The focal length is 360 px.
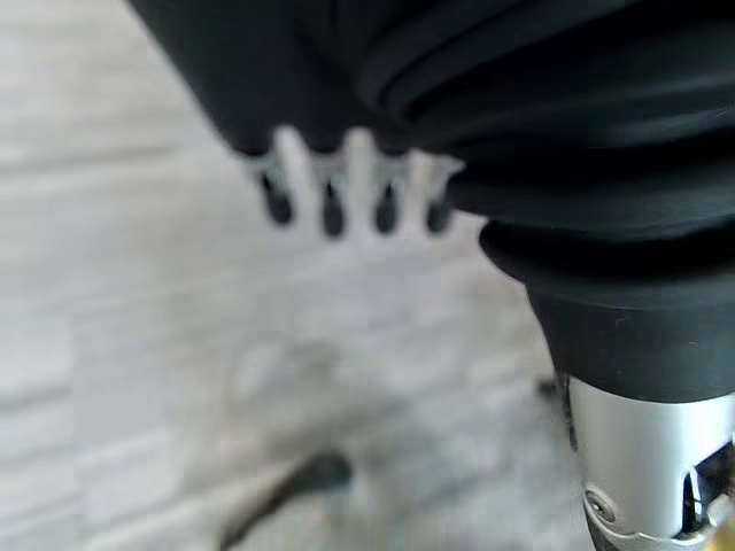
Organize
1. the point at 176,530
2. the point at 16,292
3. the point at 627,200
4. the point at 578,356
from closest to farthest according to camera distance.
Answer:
the point at 627,200, the point at 578,356, the point at 176,530, the point at 16,292

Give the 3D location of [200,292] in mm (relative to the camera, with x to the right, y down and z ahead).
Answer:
(-245, -6, 504)

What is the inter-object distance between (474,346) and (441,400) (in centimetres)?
10.1

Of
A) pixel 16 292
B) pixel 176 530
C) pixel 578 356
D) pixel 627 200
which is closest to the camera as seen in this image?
pixel 627 200

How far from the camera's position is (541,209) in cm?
7.3

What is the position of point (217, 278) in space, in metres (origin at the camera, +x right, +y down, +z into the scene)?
(-0.227, -0.025, 0.517)

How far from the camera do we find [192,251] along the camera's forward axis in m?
0.525

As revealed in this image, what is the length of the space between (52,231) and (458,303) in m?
0.596

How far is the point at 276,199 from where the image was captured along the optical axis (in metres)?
0.145

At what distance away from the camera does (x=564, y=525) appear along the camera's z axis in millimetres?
480

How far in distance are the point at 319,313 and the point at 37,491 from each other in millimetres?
367

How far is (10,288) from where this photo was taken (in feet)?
1.501

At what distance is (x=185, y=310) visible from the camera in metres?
0.491

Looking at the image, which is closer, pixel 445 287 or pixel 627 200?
pixel 627 200

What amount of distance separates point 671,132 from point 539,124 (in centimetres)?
3.4

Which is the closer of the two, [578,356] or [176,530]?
[578,356]

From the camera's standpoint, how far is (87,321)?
18.15 inches

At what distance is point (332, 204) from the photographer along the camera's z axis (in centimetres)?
15.9

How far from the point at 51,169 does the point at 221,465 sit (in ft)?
1.652

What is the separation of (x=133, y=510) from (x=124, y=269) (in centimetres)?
30.2

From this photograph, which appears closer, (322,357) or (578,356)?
(578,356)

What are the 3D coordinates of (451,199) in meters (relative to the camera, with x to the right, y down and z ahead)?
(0.020, -0.025, 0.093)

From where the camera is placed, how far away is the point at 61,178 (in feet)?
1.747
